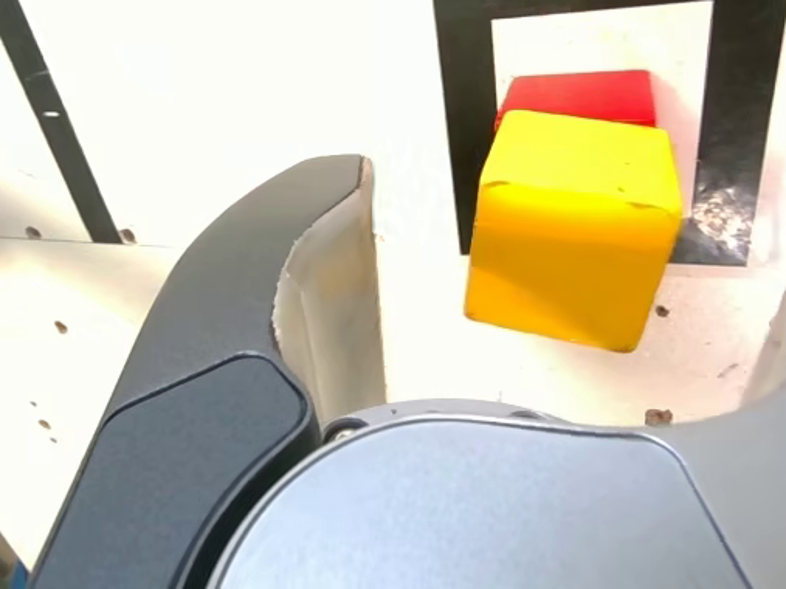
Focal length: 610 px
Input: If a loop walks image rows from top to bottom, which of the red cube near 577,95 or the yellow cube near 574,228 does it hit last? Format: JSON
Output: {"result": "the yellow cube"}
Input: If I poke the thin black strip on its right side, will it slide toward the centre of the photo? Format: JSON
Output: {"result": "no"}
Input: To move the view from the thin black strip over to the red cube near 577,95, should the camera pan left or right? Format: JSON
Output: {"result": "right"}
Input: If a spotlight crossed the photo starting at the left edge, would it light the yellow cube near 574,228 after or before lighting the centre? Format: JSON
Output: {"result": "after"}
